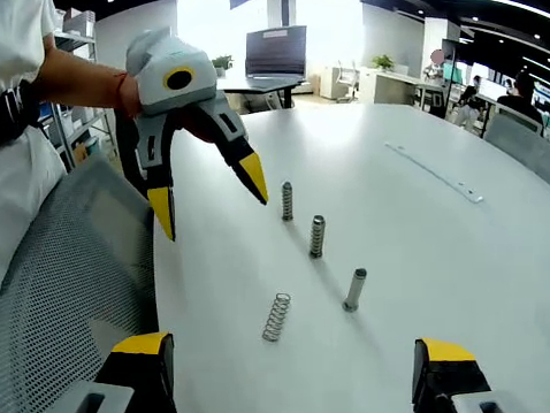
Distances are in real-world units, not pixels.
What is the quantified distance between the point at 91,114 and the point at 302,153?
3.04 m

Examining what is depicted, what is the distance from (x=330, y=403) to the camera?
15.3 centimetres

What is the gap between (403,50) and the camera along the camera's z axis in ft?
13.24

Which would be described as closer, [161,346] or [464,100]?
[161,346]

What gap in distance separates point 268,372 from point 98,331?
173 mm

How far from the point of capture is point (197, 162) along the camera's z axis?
535mm

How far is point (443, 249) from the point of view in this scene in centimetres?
28.5

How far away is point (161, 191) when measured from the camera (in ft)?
0.67

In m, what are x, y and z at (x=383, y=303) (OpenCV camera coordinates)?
(0.118, 0.104, 0.231)

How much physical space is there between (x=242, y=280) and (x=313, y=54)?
15.476 feet

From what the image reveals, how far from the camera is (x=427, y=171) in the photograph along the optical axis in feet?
1.54

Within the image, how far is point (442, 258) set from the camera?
0.27 meters

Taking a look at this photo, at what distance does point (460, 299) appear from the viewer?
0.707 feet

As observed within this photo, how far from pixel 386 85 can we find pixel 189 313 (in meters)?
4.09

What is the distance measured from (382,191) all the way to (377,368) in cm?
30.8

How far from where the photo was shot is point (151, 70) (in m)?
0.16

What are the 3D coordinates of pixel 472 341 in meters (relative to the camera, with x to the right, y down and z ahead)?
(0.215, 0.143, 0.170)

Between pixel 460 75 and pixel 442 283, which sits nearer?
pixel 442 283

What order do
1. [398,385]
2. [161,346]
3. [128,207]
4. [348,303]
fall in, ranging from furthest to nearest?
[128,207], [348,303], [398,385], [161,346]

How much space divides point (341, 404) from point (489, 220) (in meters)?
0.42

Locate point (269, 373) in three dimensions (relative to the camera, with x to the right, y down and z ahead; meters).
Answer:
(-0.006, 0.148, 0.181)

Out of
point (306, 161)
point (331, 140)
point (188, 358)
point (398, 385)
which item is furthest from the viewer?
point (331, 140)

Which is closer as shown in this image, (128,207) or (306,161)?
(128,207)
